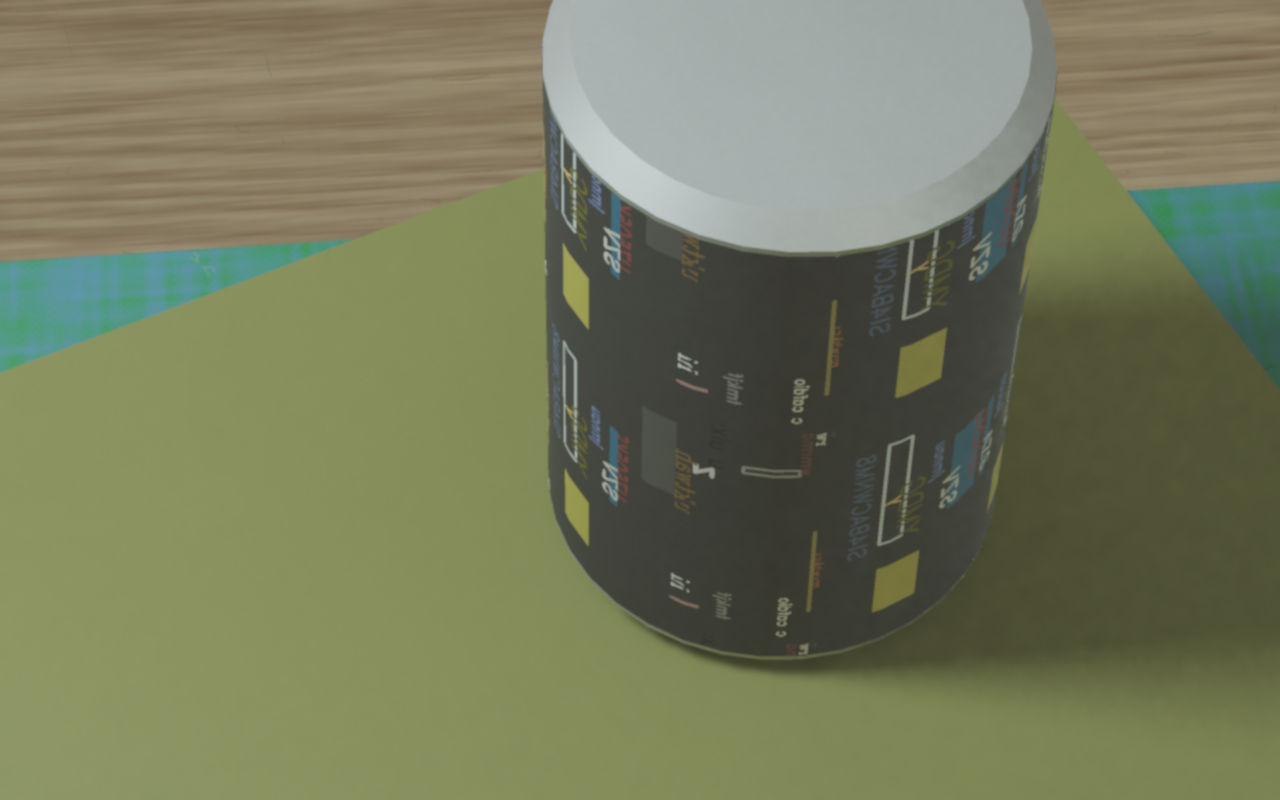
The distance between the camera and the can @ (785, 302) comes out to 516 millimeters.
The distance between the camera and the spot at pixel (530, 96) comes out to 1660 millimeters.
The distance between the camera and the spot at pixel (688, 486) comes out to 556 millimeters.
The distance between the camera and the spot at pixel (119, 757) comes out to 581 millimeters.
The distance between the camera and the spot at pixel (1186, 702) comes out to 589 millimeters.
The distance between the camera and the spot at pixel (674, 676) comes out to 591 millimeters.
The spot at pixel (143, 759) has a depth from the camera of 581 millimeters.
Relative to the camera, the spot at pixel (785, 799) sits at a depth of 578 millimeters.
